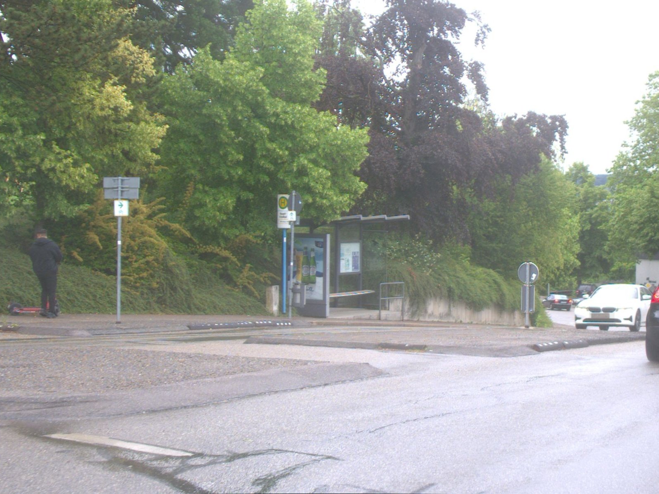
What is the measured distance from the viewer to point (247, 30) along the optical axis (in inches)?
1857

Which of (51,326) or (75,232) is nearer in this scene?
(51,326)

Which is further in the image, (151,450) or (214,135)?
(214,135)

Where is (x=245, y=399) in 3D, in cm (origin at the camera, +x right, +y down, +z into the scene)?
(-76, 138, 1287)

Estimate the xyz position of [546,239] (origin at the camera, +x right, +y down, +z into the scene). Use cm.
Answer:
(862, -31, 5621)

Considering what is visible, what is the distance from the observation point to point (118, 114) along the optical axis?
31.5 metres

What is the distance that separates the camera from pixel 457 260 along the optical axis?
4887 centimetres

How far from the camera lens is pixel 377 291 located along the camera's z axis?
43274 millimetres

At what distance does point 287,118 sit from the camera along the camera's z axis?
37.8m

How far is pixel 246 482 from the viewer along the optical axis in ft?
28.1

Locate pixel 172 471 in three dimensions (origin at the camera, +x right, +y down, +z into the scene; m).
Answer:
(-0.99, 1.40, 8.86)

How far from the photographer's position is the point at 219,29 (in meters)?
45.5

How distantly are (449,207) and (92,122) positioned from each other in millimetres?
18665

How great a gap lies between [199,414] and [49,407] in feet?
4.06

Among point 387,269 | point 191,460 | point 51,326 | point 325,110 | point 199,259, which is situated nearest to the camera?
point 191,460

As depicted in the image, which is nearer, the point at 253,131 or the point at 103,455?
the point at 103,455

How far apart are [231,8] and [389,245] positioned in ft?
30.6

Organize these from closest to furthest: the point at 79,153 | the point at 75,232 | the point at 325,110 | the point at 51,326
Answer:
the point at 51,326 → the point at 79,153 → the point at 75,232 → the point at 325,110

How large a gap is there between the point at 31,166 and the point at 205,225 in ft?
26.5

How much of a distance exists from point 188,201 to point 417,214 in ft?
34.4

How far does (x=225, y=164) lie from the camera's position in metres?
37.5

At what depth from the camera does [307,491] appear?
8.33 m

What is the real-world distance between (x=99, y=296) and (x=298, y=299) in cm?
821
